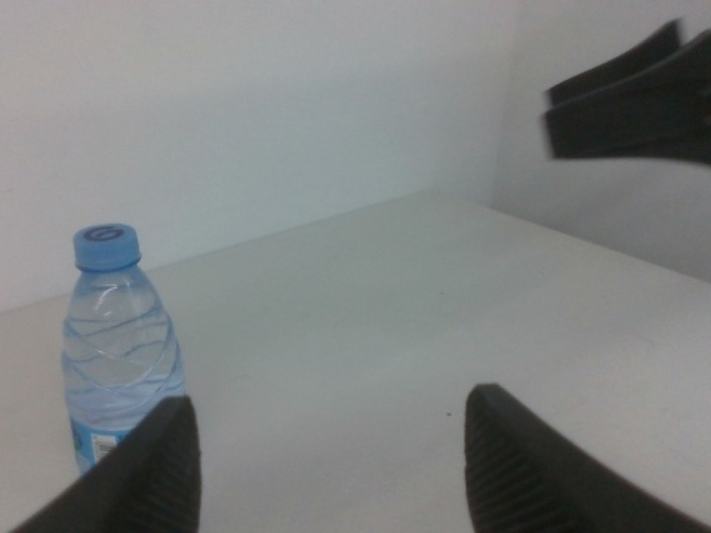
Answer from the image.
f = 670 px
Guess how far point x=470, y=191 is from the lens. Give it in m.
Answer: About 1.002 m
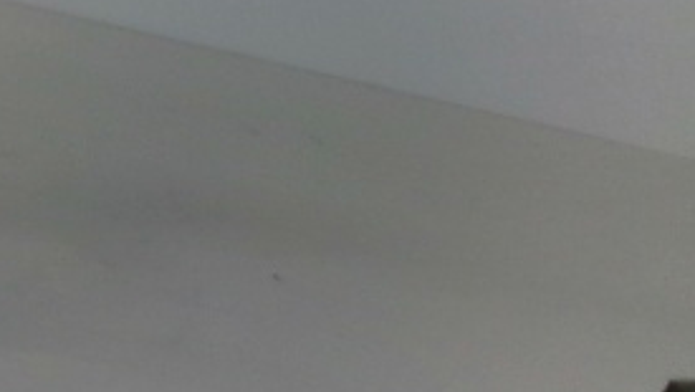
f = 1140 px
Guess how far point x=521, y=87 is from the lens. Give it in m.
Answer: About 0.658 m
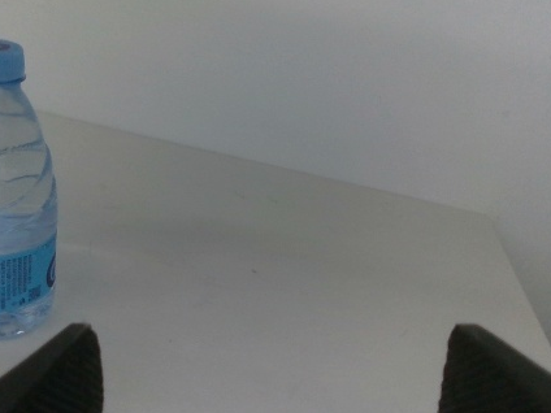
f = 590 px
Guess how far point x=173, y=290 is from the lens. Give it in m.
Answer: About 0.416 m
